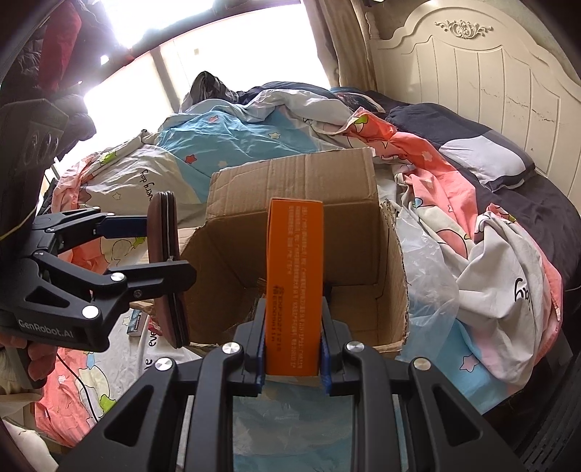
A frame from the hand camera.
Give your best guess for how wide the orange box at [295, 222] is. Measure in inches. Looks like 0.9 in.
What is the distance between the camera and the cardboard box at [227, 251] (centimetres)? I'd say 33.3 cm.
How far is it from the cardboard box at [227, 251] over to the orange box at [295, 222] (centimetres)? My estimate is 26.2 cm.
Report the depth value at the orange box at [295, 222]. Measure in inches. It's roughly 3.6 in from the lens.
